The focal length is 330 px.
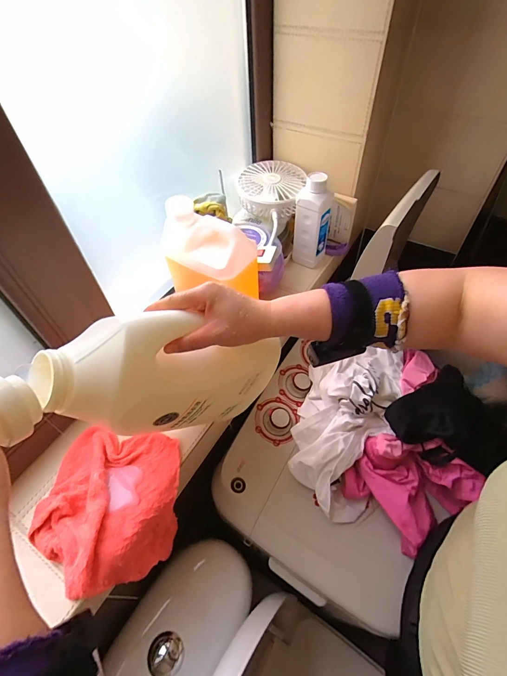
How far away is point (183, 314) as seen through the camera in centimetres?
35.7

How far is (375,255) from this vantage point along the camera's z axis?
53.8 cm

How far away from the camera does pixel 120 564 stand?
433 mm

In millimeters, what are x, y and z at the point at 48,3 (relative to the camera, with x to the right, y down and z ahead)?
(-560, -911, 908)

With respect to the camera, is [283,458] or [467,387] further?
[467,387]

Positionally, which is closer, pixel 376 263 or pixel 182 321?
pixel 182 321

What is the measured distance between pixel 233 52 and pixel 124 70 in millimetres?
448

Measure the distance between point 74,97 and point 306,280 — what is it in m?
0.949

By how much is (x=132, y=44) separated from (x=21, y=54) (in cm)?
38.5

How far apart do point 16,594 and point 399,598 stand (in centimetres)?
54.1

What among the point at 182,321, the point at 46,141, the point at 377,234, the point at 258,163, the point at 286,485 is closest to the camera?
the point at 182,321

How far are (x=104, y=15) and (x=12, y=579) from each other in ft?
4.032

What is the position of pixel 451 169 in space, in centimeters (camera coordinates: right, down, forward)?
(50.3, -42.8, 84.8)

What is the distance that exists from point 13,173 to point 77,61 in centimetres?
94.8

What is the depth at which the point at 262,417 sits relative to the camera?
656mm

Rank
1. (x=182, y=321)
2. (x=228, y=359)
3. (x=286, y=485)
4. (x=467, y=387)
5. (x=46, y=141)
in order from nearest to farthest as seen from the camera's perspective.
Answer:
1. (x=182, y=321)
2. (x=228, y=359)
3. (x=286, y=485)
4. (x=467, y=387)
5. (x=46, y=141)

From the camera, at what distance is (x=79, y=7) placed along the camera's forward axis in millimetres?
887

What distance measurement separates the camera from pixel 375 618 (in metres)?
0.496

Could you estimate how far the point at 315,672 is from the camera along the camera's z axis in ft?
2.487

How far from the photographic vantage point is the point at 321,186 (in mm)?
642

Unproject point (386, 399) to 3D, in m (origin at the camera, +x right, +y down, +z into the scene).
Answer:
(0.243, 0.112, 0.609)

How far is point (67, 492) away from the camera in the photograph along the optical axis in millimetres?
470

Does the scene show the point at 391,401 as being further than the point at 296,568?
Yes
